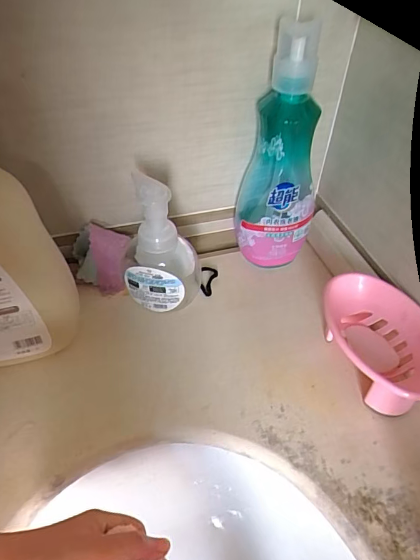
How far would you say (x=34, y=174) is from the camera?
474 mm

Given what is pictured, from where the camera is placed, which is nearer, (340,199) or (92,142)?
(92,142)

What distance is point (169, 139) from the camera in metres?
0.485

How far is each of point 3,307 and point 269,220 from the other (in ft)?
1.026

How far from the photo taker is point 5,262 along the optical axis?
36.6 cm

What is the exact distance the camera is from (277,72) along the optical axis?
0.446m

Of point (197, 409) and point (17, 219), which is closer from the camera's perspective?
point (17, 219)

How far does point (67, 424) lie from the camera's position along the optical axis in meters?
0.419

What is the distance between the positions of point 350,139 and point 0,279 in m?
0.433

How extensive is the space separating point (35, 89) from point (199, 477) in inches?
16.77

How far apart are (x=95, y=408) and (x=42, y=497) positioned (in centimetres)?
8.9

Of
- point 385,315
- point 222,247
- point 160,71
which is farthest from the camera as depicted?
point 222,247

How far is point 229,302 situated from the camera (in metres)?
0.537

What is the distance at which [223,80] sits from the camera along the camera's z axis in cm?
46.0

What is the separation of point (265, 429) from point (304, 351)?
109 millimetres

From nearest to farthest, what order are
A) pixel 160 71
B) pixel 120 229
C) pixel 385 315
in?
pixel 160 71 → pixel 385 315 → pixel 120 229

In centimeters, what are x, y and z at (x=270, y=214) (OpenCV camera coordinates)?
(7.5, -8.0, 51.9)

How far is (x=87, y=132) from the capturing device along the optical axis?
455 millimetres

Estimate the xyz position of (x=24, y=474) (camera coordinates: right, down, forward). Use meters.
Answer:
(-0.168, 0.177, 0.384)

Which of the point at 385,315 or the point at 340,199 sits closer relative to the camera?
the point at 385,315

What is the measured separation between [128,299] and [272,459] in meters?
0.257

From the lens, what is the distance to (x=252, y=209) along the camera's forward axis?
57.6cm

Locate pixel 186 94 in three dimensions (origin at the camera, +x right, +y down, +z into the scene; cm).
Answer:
(-2.5, -20.0, 45.7)
